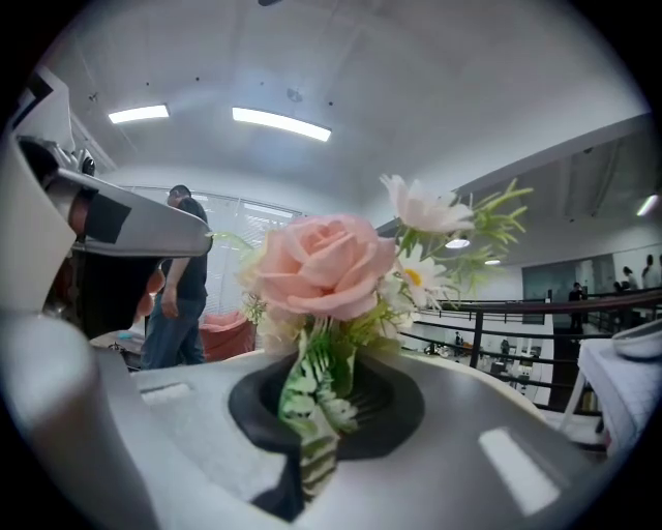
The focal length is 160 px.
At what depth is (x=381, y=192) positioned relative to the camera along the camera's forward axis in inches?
101.45

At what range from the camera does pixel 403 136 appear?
202.4 cm

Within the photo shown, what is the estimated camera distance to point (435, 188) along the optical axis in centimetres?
154.4

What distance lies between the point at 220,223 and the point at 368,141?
2.88 meters

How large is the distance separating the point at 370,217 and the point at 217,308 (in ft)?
9.79

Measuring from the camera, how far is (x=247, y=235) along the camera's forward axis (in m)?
2.32

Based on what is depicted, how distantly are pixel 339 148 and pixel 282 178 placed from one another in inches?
47.31

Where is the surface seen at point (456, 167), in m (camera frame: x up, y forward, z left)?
(1.056, 1.277, -1.354)

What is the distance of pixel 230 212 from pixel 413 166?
293.2 centimetres

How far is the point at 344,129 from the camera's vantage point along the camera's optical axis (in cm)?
216.2

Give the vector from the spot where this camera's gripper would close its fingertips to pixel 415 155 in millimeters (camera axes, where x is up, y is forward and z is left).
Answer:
(1613, 1732, -1198)

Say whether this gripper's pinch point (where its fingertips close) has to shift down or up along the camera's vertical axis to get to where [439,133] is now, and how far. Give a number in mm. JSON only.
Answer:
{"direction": "up", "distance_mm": 1745}

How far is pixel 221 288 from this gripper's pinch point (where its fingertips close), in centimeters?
256.8

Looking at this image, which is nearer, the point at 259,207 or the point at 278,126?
the point at 278,126

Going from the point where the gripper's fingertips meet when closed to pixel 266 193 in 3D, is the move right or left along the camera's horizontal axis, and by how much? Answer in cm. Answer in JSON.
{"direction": "left", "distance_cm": 118.5}

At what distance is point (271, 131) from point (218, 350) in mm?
3310

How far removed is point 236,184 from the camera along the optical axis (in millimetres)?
2341

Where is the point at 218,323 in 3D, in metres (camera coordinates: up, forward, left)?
(-0.741, 1.613, 1.413)

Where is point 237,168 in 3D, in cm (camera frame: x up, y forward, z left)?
(176.2, 235.4, 176.1)

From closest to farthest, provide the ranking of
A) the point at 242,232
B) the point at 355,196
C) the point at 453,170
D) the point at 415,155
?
the point at 453,170
the point at 415,155
the point at 242,232
the point at 355,196

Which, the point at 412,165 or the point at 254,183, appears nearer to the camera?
the point at 412,165

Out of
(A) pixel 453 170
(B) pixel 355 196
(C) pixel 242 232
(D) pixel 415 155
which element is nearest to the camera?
(A) pixel 453 170

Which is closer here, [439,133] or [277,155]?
[439,133]

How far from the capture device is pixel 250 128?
6.639ft

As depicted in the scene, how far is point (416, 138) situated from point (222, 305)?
383.5 cm

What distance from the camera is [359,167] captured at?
9.433ft

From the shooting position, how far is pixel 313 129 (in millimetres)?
1514
